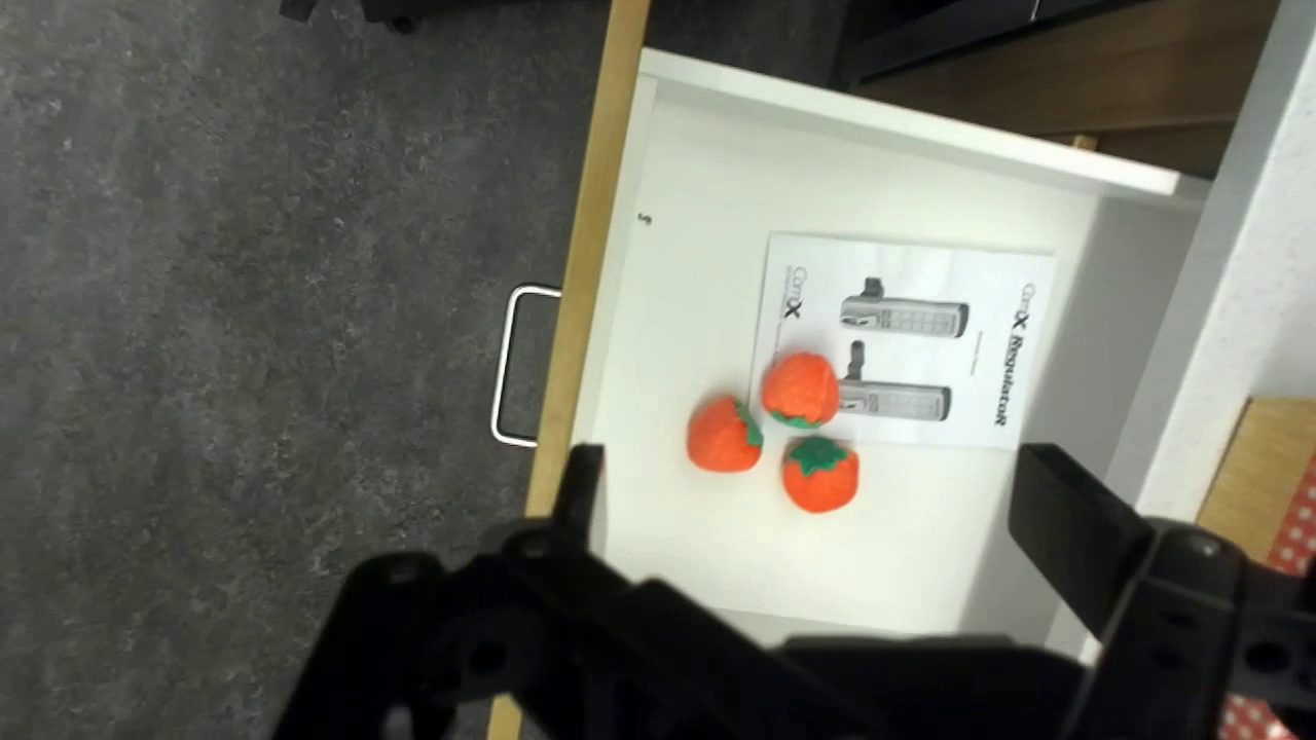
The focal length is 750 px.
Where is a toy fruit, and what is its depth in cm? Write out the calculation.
Pixel: (819, 469)
Edges: (782, 474), (857, 474)
Size in the image = 857 - 782 = 75 px
Real size ~ 5.2 cm
Distance from the camera = focal length * real size / size in the image = 750 * 5.2 / 75 = 52.0 cm
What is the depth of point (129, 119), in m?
1.129
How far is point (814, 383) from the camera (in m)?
0.505
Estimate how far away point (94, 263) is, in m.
1.177
